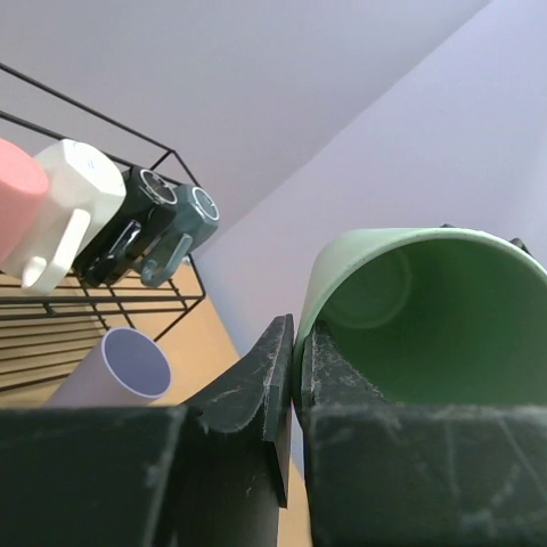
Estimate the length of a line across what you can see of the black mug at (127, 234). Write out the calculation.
Real span ≈ 13.0 cm
Edges: (99, 285), (160, 176)
Span in pixels = √((160 − 99)² + (285 − 176)²) = 125 px
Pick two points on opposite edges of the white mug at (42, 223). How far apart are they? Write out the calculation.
Real span ≈ 12.7 cm
Edges: (5, 271), (100, 152)
Span in pixels = √((100 − 5)² + (271 − 152)²) = 152 px
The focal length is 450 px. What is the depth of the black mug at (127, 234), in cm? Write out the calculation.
Distance from the camera = focal length × real span / span in pixels = 450 × 13.0 / 125 = 46.8 cm
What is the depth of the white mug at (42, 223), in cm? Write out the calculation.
Distance from the camera = focal length × real span / span in pixels = 450 × 12.7 / 152 = 37.6 cm
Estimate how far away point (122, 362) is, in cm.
49.2
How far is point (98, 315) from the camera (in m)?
0.64
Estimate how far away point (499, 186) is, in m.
0.81
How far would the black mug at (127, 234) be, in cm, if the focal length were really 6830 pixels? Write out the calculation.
Distance from the camera = focal length × real span / span in pixels = 6830 × 13.0 / 125 = 710.3 cm
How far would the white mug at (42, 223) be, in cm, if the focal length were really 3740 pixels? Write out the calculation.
Distance from the camera = focal length × real span / span in pixels = 3740 × 12.7 / 152 = 312.5 cm
